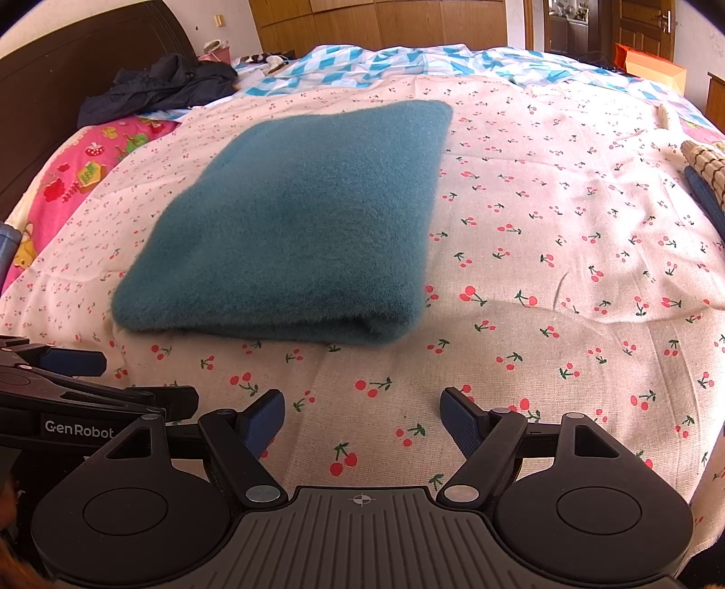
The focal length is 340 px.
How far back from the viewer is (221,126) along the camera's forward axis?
532 mm

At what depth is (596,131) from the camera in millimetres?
284

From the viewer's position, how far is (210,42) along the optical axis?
3.459ft

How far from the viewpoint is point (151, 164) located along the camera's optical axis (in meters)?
0.482

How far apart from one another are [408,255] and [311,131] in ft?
0.555

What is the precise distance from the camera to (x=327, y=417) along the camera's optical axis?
165mm

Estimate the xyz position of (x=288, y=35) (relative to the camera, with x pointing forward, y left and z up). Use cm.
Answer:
(165.9, 50.5, 186.8)

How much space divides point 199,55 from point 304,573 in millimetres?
1745

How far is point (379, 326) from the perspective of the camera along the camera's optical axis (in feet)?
0.531

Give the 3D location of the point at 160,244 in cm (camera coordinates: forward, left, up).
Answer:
(21.0, 14.7, 5.0)

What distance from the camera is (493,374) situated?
161mm

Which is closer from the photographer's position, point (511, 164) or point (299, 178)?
point (299, 178)

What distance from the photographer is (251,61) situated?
1.288 m

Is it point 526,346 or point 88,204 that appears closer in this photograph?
point 526,346

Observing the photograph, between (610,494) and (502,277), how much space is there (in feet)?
0.576

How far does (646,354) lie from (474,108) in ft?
1.308

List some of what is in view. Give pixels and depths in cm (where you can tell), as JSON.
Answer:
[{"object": "dark jacket", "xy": [163, 84], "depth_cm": 60.1}, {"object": "blue-and-white checked quilt", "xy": [385, 64]}]

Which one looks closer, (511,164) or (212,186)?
(212,186)
